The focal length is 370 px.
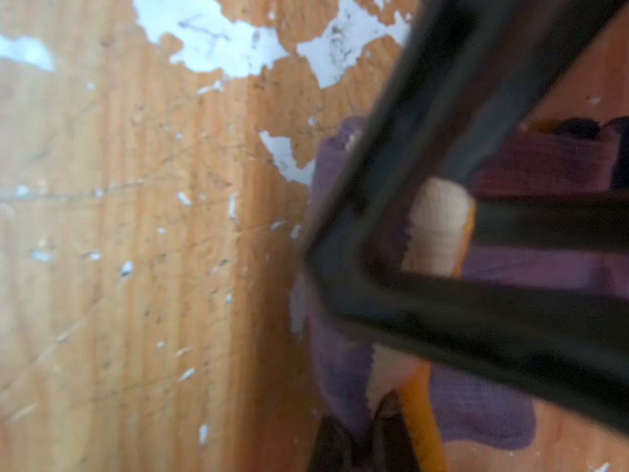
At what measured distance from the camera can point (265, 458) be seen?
0.348 ft

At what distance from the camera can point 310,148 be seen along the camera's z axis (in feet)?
0.30

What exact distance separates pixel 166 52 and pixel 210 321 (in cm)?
5.5

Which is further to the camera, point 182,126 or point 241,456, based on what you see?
point 241,456

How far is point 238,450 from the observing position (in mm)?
103

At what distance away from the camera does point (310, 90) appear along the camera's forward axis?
0.09 metres

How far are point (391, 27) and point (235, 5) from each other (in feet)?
0.13

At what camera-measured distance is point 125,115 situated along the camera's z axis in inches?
3.01

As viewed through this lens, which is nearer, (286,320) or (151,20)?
(151,20)

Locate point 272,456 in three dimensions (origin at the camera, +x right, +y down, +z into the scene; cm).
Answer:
(-1.0, 5.3, 10.7)

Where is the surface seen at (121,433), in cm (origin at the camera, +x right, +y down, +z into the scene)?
(-4.0, 3.9, 9.1)

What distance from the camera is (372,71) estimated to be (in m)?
0.09

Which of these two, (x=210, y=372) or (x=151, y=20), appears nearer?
(x=151, y=20)

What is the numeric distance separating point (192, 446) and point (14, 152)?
0.228ft

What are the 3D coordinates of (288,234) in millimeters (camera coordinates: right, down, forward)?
(-6, -1, 94)

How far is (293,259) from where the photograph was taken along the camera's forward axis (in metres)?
0.10

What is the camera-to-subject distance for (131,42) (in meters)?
0.07

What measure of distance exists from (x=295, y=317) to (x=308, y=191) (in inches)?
1.21

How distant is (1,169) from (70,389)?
0.04 meters

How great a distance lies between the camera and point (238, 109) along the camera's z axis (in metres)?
0.08

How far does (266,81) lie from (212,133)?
16mm
